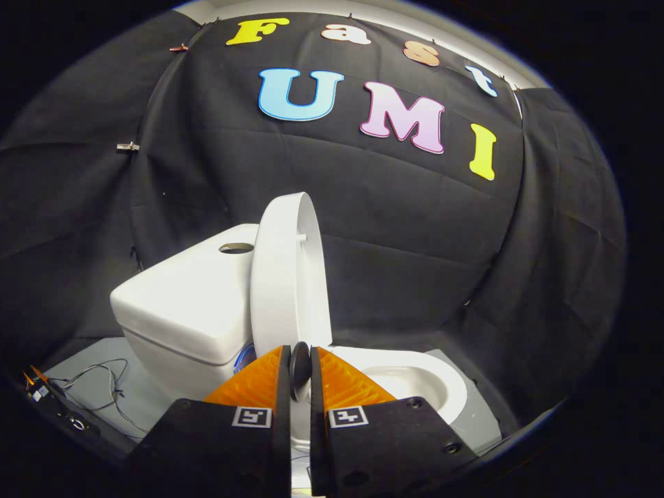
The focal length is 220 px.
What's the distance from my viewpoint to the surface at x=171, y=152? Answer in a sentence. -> Looking through the camera, the surface at x=171, y=152 is about 69.0 cm away.
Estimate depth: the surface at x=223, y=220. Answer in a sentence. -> The depth of the surface at x=223, y=220 is 85.0 cm.
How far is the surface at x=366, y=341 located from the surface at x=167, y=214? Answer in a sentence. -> The estimated distance from the surface at x=167, y=214 to the surface at x=366, y=341 is 127.8 cm.
